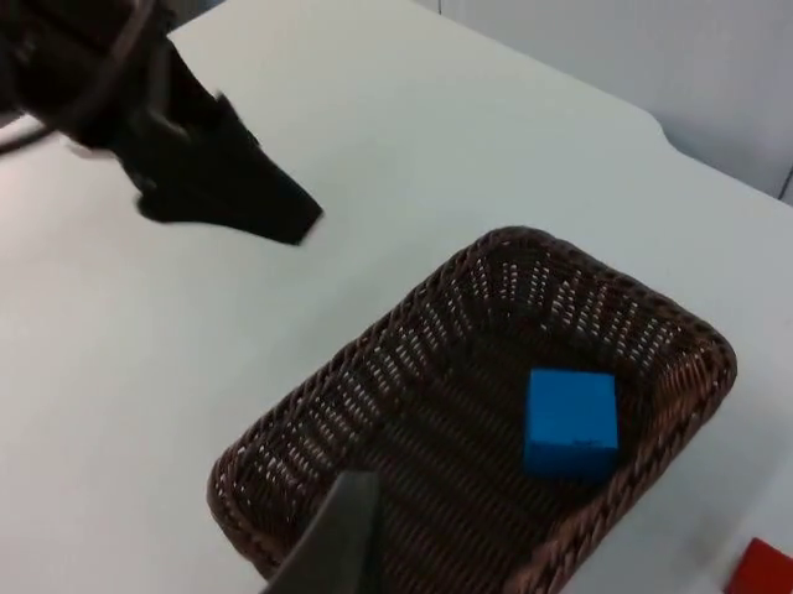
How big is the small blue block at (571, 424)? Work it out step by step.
Physical size ~ 6.6 cm
Opposite edges: (569, 478), (574, 373)
Size in the image = sqrt((574 - 569)**2 + (478 - 373)**2) = 105 px
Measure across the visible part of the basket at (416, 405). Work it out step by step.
Physical size ~ 19.1 cm
Opposite edges: (370, 328), (586, 554)
Size in the image = sqrt((586 - 370)**2 + (554 - 328)**2) = 313 px
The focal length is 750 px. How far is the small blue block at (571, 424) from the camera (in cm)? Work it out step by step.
Distance = focal length * physical size / size in the image = 750 * 6.6 / 105 = 47.1 cm
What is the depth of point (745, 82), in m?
0.62
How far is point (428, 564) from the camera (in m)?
0.46
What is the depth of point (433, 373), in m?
0.53
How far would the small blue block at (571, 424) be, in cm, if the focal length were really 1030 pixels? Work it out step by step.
Distance = focal length * physical size / size in the image = 1030 * 6.6 / 105 = 64.7 cm
